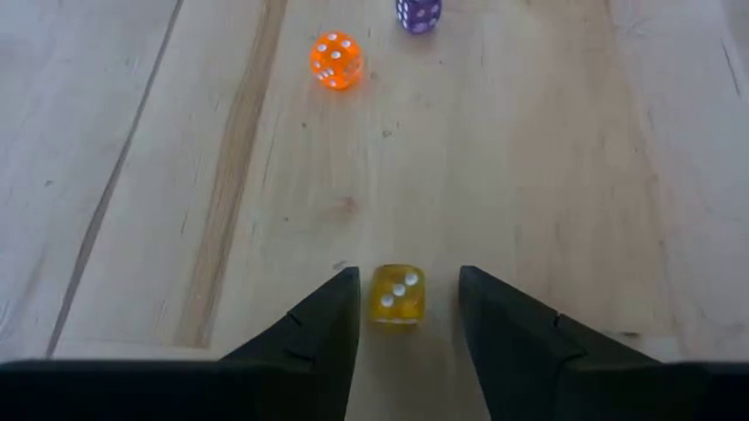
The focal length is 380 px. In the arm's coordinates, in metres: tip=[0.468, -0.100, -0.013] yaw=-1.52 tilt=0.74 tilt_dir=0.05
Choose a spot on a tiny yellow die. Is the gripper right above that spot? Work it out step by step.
Tiny yellow die: at (398, 291)
Where the gripper would land: (412, 279)
Gap right in the picture: about -0.004 m
Gap up in the picture: about -0.004 m
Picture right, in the arm's axes = (cos(yaw), sin(yaw)) = (cos(-1.52), sin(-1.52)) = (0.051, -0.999)
Picture up, in the arm's axes = (-sin(yaw), cos(yaw)) = (0.999, 0.051)
Move = gap right * picture right + gap up * picture up = -0.004 * (0.051, -0.999) + (-0.004) * (0.999, 0.051) = (-0.004, 0.004) m
Goal = tip + move = (0.468, -0.100) + (-0.004, 0.004) = (0.464, -0.096) m
Length of the move = sqrt((-0.004)^2 + 0.004^2) = 0.006 m
Lined up (within 0.02 m)? 0.006 < 0.02, so yes
